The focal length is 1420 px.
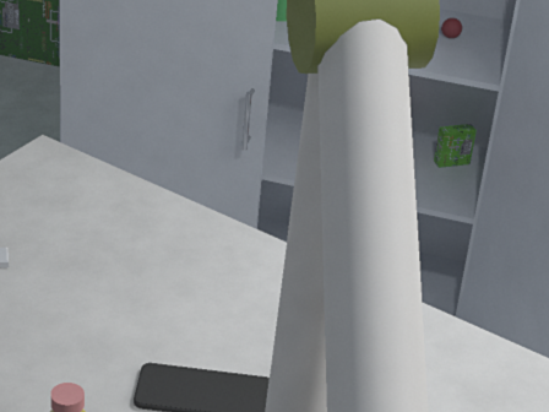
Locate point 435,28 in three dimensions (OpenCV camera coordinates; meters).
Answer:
(0.091, -0.101, 0.815)

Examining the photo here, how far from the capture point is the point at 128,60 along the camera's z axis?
2758 mm

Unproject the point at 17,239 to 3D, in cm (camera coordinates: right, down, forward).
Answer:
(-31.8, 4.2, 174.3)

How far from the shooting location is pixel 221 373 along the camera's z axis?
5.098 ft

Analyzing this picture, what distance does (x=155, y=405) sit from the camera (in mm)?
1502

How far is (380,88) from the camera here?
78.4 centimetres

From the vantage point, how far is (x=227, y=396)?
152.3cm

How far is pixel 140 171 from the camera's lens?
9.481ft

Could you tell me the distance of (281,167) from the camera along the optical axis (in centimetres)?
286.1

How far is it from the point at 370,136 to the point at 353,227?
54 mm

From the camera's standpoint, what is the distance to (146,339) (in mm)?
1605

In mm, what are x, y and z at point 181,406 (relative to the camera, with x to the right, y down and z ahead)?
(-98, 213, 1504)

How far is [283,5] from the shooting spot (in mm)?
2730
